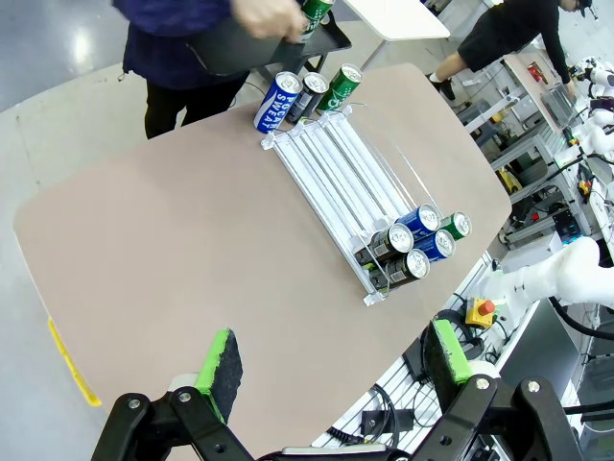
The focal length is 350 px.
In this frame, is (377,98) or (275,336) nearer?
(275,336)

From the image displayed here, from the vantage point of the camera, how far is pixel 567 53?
281.4 cm

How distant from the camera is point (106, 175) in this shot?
514 millimetres

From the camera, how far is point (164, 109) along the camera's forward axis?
3.212ft

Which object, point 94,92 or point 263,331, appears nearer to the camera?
point 263,331

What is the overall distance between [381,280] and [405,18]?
3.716ft

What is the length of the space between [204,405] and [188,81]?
80.9 centimetres

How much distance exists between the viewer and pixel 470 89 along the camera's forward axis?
2.93m

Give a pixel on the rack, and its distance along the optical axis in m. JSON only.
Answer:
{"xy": [336, 163], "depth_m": 0.717}

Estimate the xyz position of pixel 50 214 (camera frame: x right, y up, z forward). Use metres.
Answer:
(-0.412, 0.033, 0.453)

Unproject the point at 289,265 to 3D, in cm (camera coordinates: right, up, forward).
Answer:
(-3.0, -5.3, 60.6)

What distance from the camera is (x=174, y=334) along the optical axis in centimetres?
48.7

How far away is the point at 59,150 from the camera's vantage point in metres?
1.28

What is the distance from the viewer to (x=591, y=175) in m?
1.93

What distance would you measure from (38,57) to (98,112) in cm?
62.6

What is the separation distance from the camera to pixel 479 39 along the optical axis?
1.83 meters

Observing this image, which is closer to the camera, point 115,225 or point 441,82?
point 115,225

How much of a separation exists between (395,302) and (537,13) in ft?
6.54
